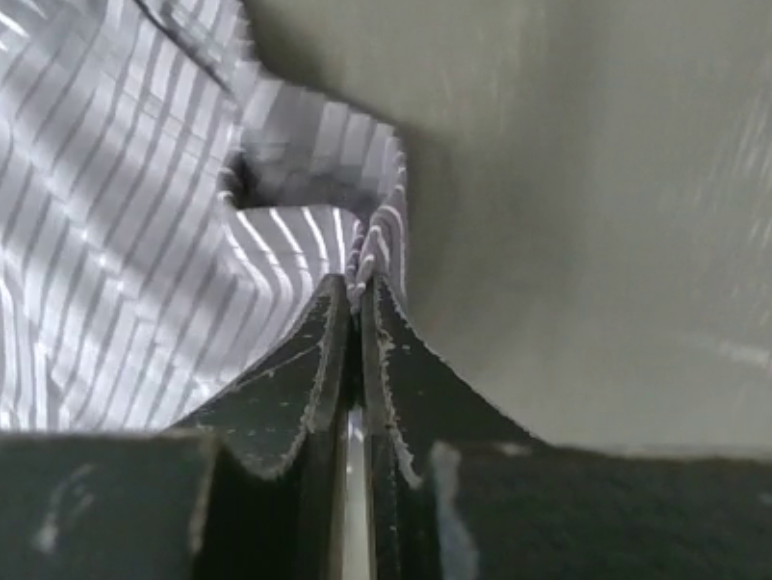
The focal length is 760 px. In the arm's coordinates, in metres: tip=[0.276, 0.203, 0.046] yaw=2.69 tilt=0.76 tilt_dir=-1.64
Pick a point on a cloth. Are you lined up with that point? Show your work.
Cloth: pixel (51, 209)
Spot straight below the gripper: (386, 265)
Gap right in the image ≈ -0.098 m
Gap up in the image ≈ 0.003 m
Image right, in the arm's axes = (cos(yaw), sin(yaw)) = (cos(2.69), sin(2.69)) = (-0.900, 0.436)
Image up, in the arm's axes = (-sin(yaw), cos(yaw)) = (-0.436, -0.900)
Move = gap right × image right + gap up × image up = -0.098 × (-0.900, 0.436) + 0.003 × (-0.436, -0.900) = (0.087, -0.045) m
Target = tip + move = (0.276, 0.203) + (0.087, -0.045) = (0.363, 0.158) m
Distance to move = √(0.087² + (-0.045)²) = 0.098 m
Lined up (within 0.02 m)? 0.098 ≥ 0.02, so no
